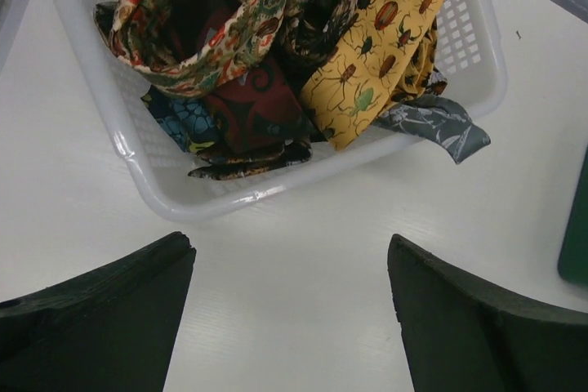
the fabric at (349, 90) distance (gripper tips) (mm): 150
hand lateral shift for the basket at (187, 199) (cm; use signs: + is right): -8.1
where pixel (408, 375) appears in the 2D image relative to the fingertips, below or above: below
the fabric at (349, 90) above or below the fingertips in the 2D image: above
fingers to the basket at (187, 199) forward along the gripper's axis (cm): 8.7
